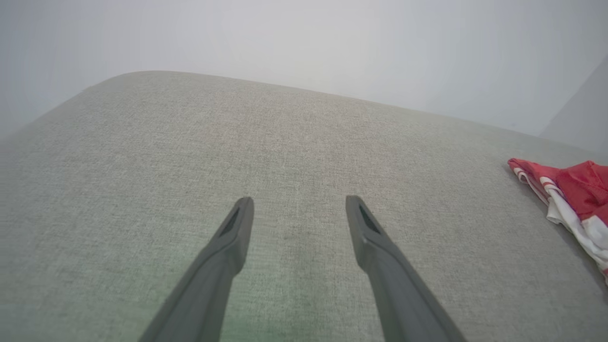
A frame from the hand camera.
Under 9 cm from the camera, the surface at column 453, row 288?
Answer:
no
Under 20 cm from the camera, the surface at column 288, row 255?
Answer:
yes
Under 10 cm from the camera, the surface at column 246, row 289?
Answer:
no
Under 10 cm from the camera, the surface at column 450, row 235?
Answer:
no
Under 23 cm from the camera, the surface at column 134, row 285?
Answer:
yes
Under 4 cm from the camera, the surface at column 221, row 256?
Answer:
no
